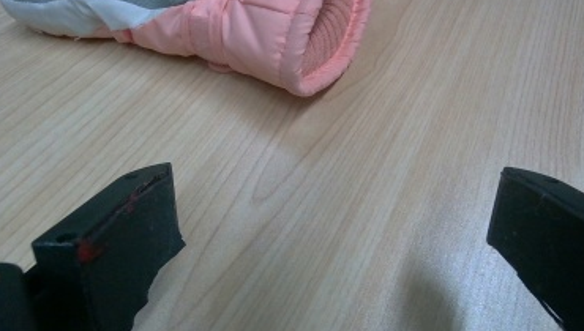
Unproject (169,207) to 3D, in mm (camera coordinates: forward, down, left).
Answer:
(90, 11, 32)

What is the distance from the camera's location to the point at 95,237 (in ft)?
0.21

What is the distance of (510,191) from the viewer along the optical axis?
0.259 feet

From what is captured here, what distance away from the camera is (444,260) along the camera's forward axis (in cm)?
11.3

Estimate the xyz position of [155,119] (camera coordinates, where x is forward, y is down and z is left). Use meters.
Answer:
(0.157, -0.021, 0.062)

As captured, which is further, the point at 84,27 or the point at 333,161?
the point at 84,27

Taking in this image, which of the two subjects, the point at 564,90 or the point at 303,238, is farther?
the point at 564,90

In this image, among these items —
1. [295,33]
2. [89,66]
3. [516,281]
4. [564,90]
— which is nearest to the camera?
[516,281]

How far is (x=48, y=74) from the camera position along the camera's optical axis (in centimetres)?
17.8

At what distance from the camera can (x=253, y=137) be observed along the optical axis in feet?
0.48

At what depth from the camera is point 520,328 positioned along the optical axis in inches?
3.95

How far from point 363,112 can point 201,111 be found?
74mm

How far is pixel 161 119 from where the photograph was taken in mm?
157

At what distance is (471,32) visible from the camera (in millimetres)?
181

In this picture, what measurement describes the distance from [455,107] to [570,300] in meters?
0.10

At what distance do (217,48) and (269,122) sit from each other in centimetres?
4.0

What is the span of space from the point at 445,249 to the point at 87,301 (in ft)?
0.34

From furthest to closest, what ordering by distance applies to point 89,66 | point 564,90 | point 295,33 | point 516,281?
point 89,66
point 564,90
point 295,33
point 516,281

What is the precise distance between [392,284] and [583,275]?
57 mm

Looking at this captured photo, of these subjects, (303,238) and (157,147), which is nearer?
(303,238)

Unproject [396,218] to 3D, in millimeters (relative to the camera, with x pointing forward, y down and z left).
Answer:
(123, 19, -38)

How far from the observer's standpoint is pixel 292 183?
0.438ft
